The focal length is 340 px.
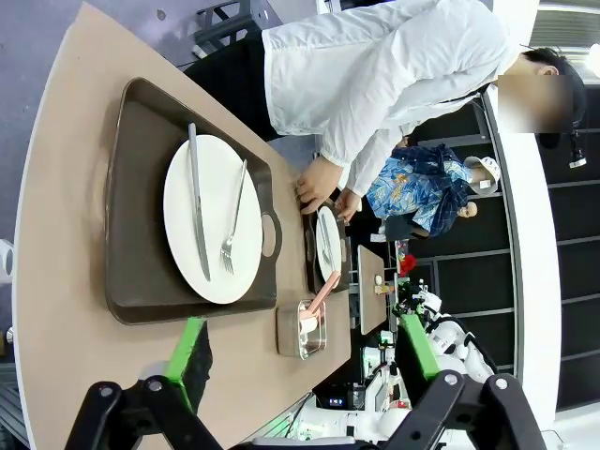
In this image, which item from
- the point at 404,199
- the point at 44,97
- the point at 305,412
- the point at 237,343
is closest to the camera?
the point at 44,97

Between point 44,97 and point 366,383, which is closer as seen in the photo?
point 44,97

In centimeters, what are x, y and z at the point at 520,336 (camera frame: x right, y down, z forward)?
(292.3, 139.6, 367.5)

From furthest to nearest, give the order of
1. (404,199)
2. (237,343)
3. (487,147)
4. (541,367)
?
(487,147), (541,367), (404,199), (237,343)

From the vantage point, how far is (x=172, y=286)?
419 millimetres

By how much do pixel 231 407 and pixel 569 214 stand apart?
4.715 meters

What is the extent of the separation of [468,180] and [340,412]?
157.9cm

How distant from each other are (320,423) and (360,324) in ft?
3.453

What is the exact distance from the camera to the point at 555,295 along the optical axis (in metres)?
3.424

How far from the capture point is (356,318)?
2038mm

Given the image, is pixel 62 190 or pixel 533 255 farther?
pixel 533 255

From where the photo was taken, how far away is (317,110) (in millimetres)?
773

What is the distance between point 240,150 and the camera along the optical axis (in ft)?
1.885

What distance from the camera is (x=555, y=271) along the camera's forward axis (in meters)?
3.467

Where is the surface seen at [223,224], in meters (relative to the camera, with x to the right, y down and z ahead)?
(-0.118, -0.009, 0.526)

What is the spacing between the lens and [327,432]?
1.006 metres

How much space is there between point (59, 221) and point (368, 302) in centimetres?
214.9

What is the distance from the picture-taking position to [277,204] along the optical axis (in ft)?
2.502

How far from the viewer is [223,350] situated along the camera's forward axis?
0.506 meters

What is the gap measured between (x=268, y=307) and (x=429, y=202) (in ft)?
5.272

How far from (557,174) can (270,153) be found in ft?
14.885

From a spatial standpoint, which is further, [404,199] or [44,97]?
[404,199]

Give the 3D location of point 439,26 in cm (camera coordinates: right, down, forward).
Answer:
(28.9, -41.8, 57.4)
